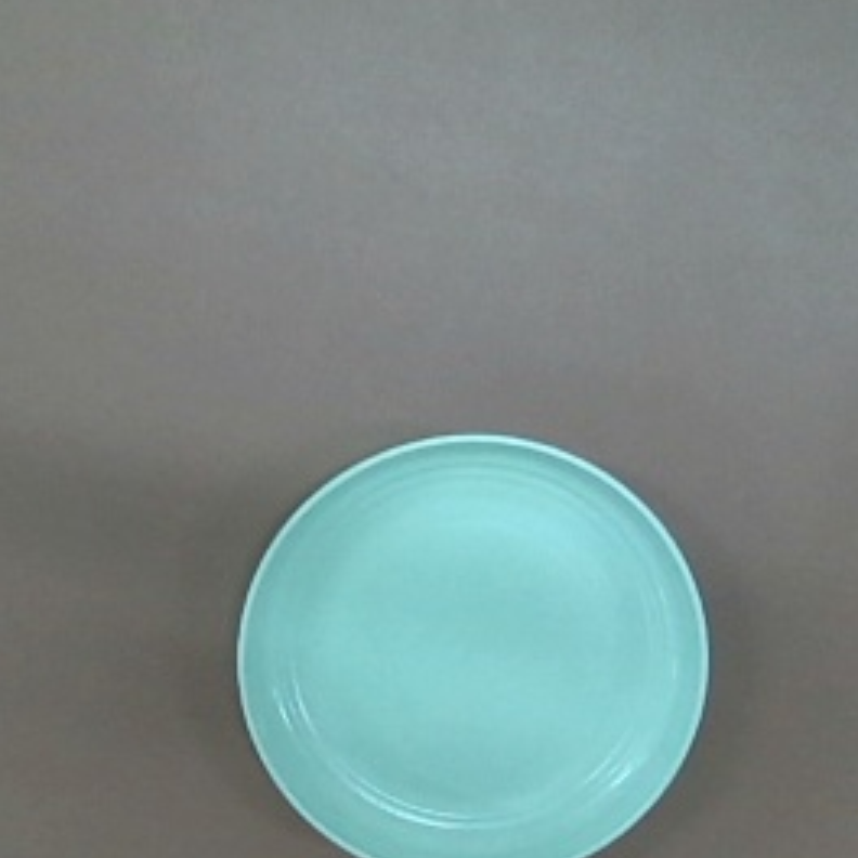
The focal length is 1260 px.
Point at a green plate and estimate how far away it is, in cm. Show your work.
Location: (469, 648)
Edges: (238, 659), (706, 659)
Size in pixels = 706 − 238 = 468 px
Physical size ≈ 19.7 cm
Distance = focal length × physical size ÷ size in pixels = 1260 × 19.7 ÷ 468 = 53.0 cm
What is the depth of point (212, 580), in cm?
55.3
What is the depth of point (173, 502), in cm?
54.7
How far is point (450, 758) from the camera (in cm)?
56.0
